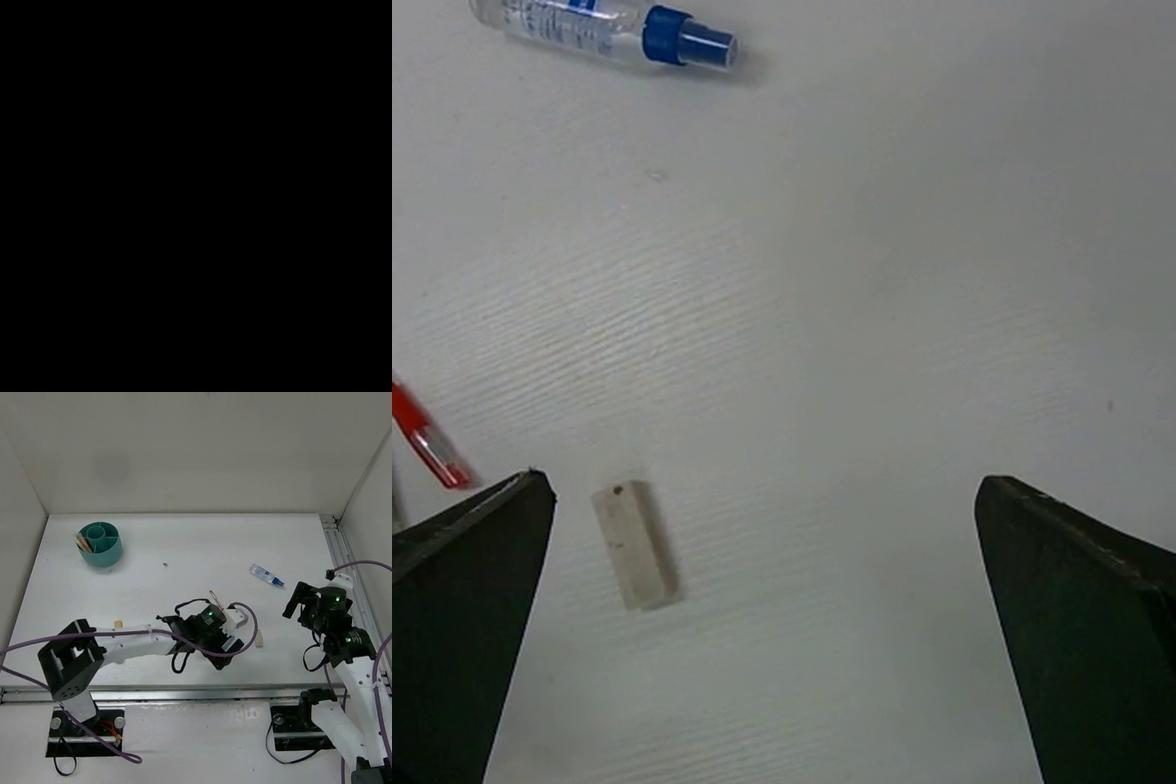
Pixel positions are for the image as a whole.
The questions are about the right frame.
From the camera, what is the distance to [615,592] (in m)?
0.32

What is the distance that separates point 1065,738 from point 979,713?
0.21 m

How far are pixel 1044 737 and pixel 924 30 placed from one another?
0.29 meters

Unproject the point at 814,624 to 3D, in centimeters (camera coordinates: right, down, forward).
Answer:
(1.3, 9.9, 30.6)

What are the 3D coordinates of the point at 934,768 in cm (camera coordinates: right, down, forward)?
(6.1, 15.3, 29.4)

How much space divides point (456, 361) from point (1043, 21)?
30.5 centimetres

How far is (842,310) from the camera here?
0.31 metres

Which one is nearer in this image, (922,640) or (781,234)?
(922,640)

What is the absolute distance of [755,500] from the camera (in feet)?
1.03

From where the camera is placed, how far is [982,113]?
0.31 m

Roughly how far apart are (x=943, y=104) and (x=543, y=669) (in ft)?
1.01

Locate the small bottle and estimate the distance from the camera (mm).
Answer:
(587, 13), 310 mm

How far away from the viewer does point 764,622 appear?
0.31 meters

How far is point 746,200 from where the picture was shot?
0.32 m

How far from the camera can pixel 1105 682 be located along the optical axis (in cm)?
9.2

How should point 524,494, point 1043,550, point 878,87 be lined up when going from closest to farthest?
point 1043,550 → point 524,494 → point 878,87

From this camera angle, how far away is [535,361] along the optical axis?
33.5 cm
